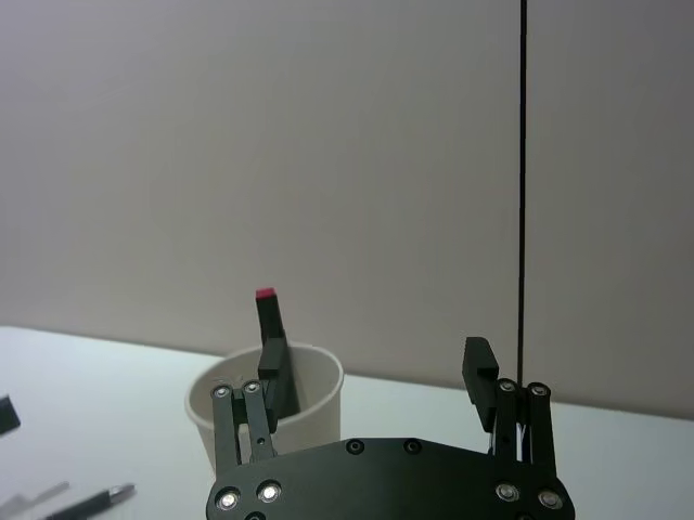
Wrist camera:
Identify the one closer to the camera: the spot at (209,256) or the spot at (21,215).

The spot at (209,256)

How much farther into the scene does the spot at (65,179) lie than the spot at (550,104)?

213 mm

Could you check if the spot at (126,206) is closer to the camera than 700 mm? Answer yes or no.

Yes

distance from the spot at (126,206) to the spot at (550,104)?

461 mm

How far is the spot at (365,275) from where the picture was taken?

418 mm

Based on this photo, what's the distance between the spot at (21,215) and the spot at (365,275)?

504 mm

